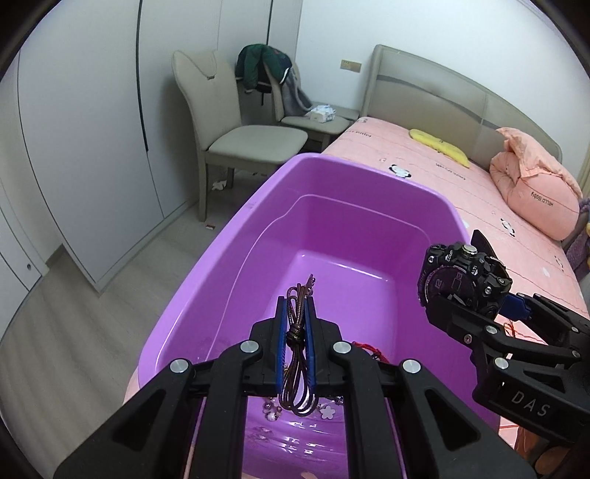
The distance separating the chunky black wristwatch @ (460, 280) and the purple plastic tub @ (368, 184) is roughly 9.7 in.
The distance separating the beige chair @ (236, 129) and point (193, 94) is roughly 12.9 in.
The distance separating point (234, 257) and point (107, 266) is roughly 39.8 in.
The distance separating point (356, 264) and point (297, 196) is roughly 6.8 in.
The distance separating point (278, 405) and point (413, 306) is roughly 9.1 in.
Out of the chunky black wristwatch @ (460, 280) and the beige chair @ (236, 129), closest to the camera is the chunky black wristwatch.
